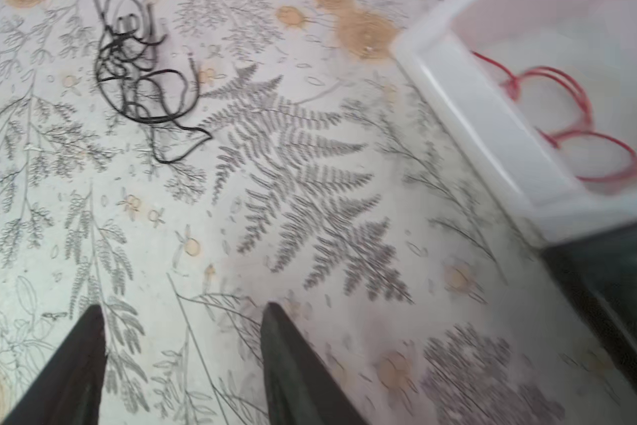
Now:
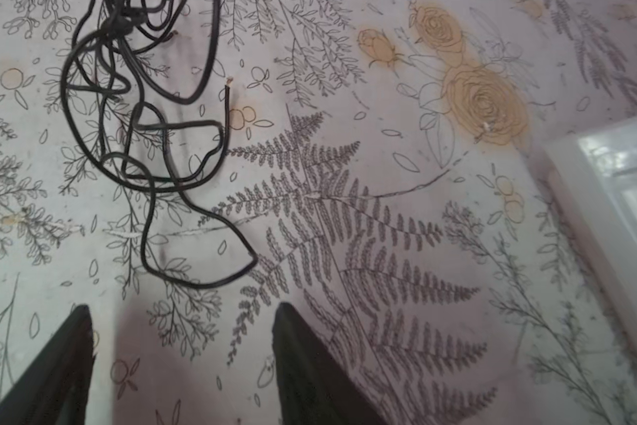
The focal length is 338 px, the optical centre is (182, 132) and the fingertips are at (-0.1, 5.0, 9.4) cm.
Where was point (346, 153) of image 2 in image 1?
[274, 83]
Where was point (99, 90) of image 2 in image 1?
[119, 77]
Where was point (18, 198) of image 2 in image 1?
[84, 141]
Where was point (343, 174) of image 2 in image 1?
[273, 95]
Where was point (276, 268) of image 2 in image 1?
[236, 152]
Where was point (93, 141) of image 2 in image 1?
[120, 105]
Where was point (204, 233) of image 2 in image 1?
[191, 141]
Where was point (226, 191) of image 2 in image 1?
[201, 117]
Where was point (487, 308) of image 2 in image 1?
[373, 153]
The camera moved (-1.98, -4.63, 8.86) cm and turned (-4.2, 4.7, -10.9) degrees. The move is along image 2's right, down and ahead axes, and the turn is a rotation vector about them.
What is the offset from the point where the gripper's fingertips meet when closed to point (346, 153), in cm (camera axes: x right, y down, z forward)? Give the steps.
Same point in image 1: (274, 83)
Lens distortion: small
Without the rotation = (274, 83) rotated by (4.2, -4.7, 10.9) degrees = (256, 74)
Shift in x = 256 - 346 = -90 px
Pixels from centre = 256 - 182 = 74 px
Depth = (focal length · move right - pixels from centre · move ahead) / shift = (338 · (-1.98) - 74 · 8.86) / (-90) = (-669.24 - 655.64) / (-90) = -1324.88 / (-90) = 14.7 cm
Right of the camera = (x - centre x) · depth / focal length = (346 - 182) · 14.7 / 338 = 7.1 cm
Down from the camera = (y - centre y) · depth / focal length = (153 - 132) · 14.7 / 338 = 0.9 cm
Offset = (right, down, depth) - fingertips = (7.1, 0.9, 14.7) - (-0.1, 5.0, 9.4) = (7.2, -4.1, 5.3) cm
Is that point where the fingertips would close? no
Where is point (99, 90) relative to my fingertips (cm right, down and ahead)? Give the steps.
Same point in image 1: (119, 77)
Lens distortion: small
Without the rotation = (119, 77) rotated by (4.2, -4.7, 10.9) degrees = (103, 36)
Shift in y = 36 - 90 = -54 px
Pixels from centre = 36 - 132 = -96 px
Depth = (focal length · move down - pixels from centre · move ahead) / shift = (338 · (-4.63) - (-96) · 8.86) / (-54) = (-1564.94 - (-850.56)) / (-54) = -714.38 / (-54) = 13.2 cm
Right of the camera = (x - centre x) · depth / focal length = (99 - 182) · 13.2 / 338 = -3.2 cm
Down from the camera = (y - centre y) · depth / focal length = (90 - 132) · 13.2 / 338 = -1.6 cm
Offset = (right, down, depth) - fingertips = (-3.2, -1.6, 13.2) - (-0.1, 5.0, 9.4) = (-3.1, -6.6, 3.8) cm
Is that point where the fingertips would close? no
